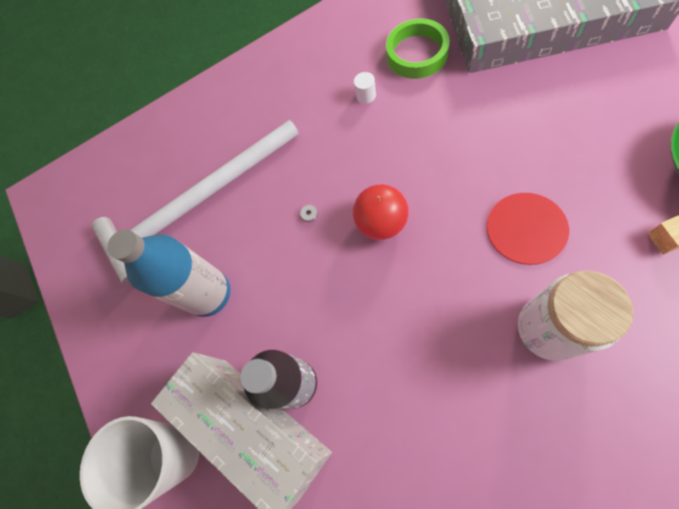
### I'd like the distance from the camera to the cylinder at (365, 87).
62 cm.

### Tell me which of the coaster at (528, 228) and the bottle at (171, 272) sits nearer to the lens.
The bottle.

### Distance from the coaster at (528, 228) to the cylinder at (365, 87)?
30 cm.

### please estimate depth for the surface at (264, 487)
40 cm.

